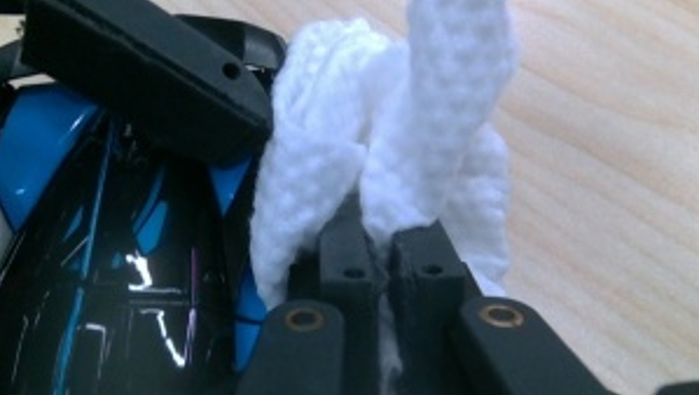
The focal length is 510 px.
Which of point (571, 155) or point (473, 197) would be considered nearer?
point (473, 197)

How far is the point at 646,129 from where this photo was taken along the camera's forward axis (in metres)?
0.128

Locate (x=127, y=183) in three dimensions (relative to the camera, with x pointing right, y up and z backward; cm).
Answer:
(-4.0, 0.3, -9.0)

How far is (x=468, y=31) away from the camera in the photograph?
0.066 meters

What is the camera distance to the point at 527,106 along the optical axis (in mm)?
132

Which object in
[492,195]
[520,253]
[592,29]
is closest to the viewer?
[492,195]

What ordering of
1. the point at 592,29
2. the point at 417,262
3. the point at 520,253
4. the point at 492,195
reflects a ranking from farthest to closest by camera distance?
the point at 592,29 > the point at 520,253 > the point at 492,195 > the point at 417,262

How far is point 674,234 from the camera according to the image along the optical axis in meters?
0.115

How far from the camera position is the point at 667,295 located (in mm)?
109

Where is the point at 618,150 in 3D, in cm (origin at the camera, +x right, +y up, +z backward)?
(6.5, 1.1, -12.6)

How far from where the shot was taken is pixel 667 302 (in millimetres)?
108

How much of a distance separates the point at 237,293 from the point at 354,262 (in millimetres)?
23

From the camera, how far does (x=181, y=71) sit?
0.071 meters

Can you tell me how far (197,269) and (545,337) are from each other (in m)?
0.054

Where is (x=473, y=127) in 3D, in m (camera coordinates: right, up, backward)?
(0.017, 0.010, -0.072)

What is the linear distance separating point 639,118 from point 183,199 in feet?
0.364

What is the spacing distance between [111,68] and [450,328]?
0.061m

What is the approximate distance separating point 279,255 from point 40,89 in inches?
2.66

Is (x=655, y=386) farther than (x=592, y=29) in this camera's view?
No

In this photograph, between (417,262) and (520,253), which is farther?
(520,253)

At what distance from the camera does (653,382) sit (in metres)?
0.101

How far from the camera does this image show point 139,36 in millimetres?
68

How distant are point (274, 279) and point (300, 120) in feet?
0.083
